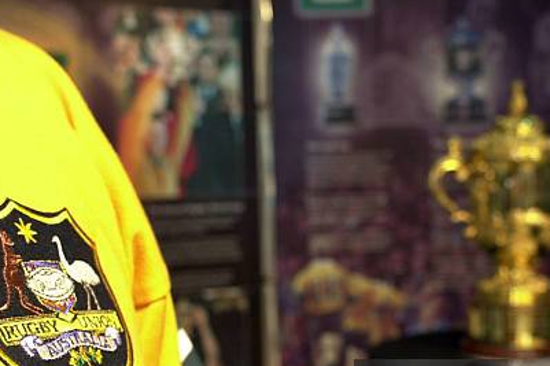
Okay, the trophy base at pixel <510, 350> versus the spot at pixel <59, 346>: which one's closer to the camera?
The spot at pixel <59, 346>.
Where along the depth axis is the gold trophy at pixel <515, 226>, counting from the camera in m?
1.87 m.
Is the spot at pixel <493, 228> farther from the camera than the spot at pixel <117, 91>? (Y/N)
N.
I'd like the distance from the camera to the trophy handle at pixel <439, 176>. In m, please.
2.08 m.
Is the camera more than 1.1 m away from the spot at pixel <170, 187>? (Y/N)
Y.
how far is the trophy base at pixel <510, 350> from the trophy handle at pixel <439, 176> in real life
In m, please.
0.36 m.
